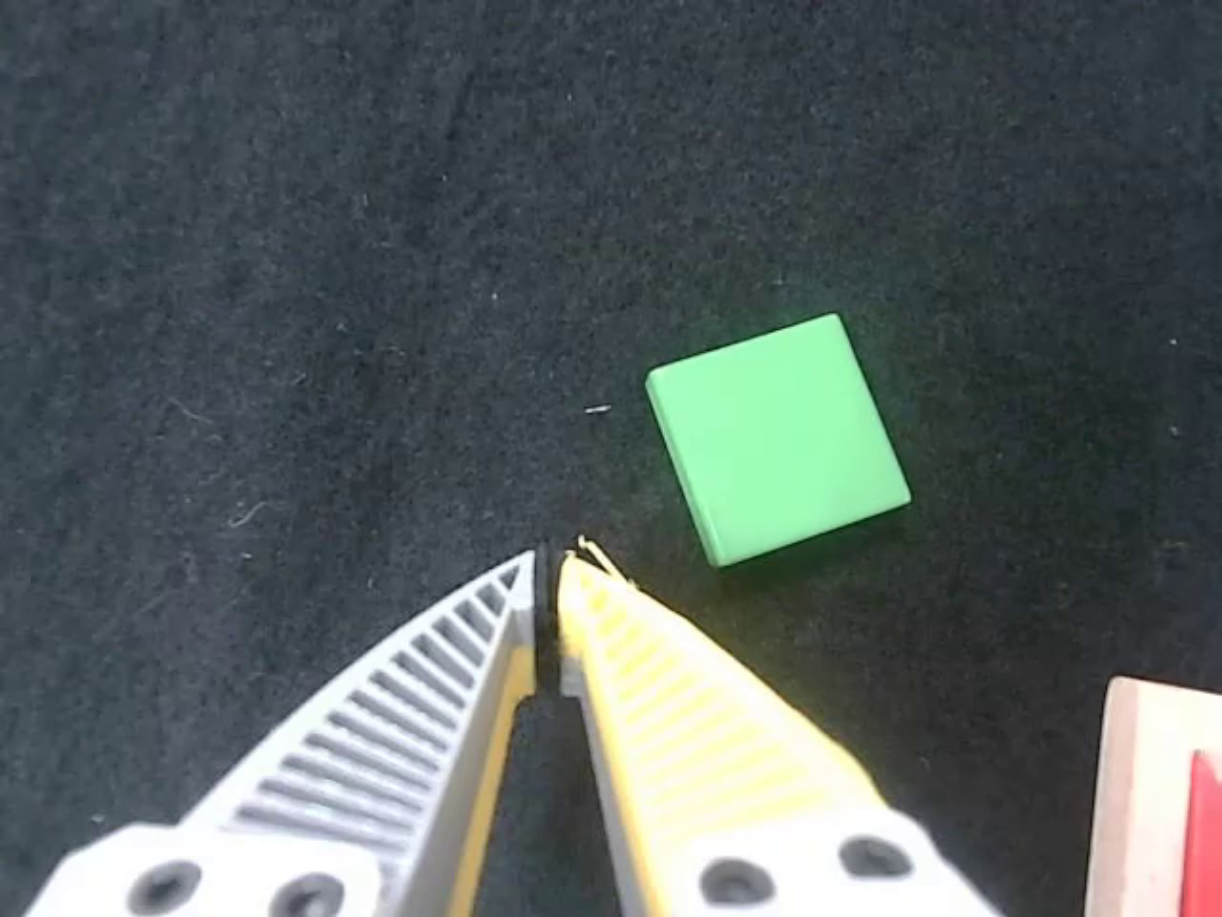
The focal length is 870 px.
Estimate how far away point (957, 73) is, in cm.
16.7
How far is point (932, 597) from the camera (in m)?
0.151
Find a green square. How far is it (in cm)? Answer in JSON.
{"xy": [778, 440], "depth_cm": 14.5}
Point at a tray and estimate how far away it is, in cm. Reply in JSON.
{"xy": [1146, 805], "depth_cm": 14.1}
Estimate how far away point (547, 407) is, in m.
0.152
